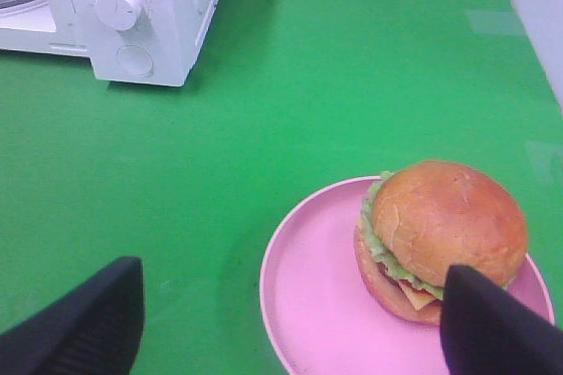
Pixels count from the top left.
Give the fingertip-relative position of the plate at x=309, y=313, gripper frame. In m, please. No need to be exact. Reply in plain English. -> To get to the plate at x=309, y=313: 0.01 m to the right, 0.16 m down and 0.21 m forward.
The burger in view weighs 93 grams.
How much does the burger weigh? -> 93 grams
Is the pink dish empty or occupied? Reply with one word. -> occupied
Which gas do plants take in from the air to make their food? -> carbon dioxide
sideways + vertical offset from gripper axis to the spot at x=128, y=3
In m, please. No need to be exact. Tell me briefly. -> About 0.14 m to the left and 0.05 m up.
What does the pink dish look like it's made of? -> plastic
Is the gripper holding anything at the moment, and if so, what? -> nothing
By how much should the gripper move forward to bring its tips level with the spot at x=128, y=3 (m)? No need to be exact. Tell me briefly. -> 0.36 m along the approach axis.
